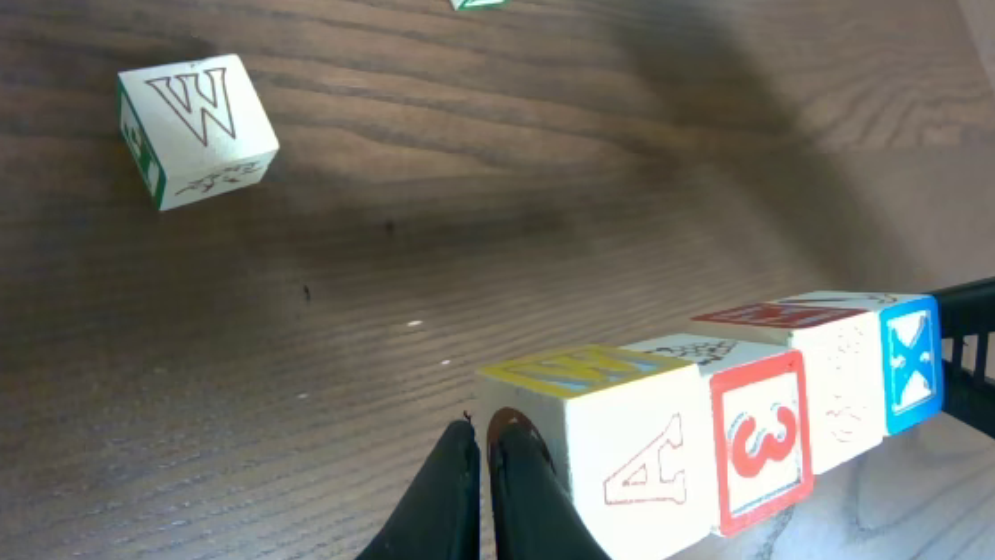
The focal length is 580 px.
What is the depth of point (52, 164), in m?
0.15
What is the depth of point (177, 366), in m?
0.16
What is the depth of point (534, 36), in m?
0.27
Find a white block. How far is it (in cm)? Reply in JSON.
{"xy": [197, 132], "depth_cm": 14.8}
